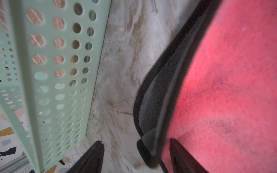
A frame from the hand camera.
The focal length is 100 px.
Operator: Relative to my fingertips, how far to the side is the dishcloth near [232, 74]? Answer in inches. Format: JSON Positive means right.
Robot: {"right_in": 2.8}
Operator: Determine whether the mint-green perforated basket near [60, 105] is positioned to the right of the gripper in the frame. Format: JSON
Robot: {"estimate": false}
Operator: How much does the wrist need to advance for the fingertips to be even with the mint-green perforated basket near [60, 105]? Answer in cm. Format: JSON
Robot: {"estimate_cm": 3.0}
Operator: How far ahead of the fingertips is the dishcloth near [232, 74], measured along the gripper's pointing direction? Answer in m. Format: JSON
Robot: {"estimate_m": 0.007}
